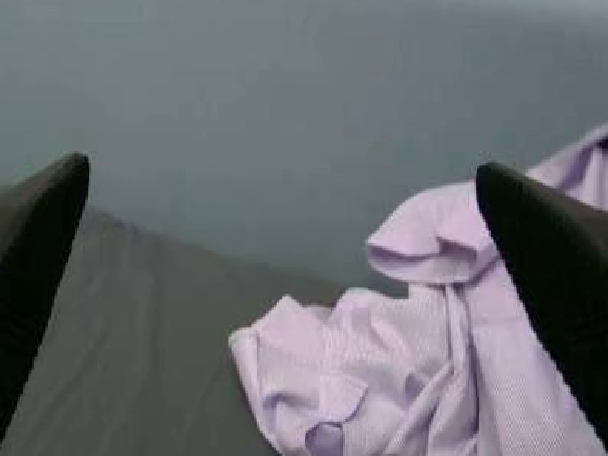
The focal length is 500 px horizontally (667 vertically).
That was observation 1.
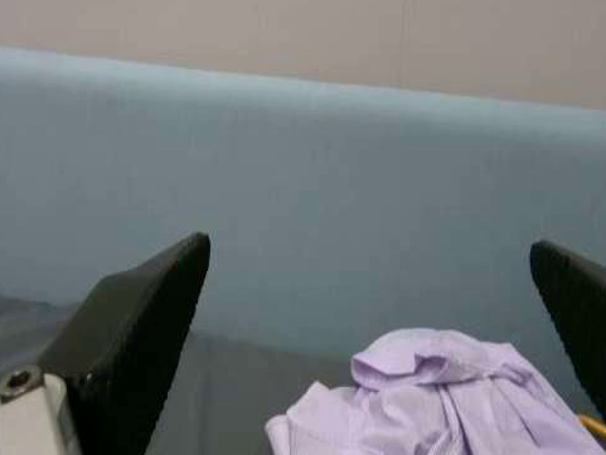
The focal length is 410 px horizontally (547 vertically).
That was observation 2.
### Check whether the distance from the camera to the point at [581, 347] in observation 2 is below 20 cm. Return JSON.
{"answer": true}

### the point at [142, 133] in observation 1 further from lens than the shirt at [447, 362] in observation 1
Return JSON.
{"answer": true}

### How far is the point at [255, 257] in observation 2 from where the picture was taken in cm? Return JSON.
{"answer_cm": 79.1}

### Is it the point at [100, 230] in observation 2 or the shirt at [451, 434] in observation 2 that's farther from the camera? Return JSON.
{"answer": "point at [100, 230] in observation 2"}

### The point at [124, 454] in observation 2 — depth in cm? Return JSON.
{"answer_cm": 8.4}

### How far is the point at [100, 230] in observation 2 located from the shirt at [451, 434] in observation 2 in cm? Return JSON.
{"answer_cm": 72.7}

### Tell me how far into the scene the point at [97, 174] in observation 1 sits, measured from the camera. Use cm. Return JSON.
{"answer_cm": 83.1}

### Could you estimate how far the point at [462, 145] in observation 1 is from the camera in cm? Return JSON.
{"answer_cm": 74.9}

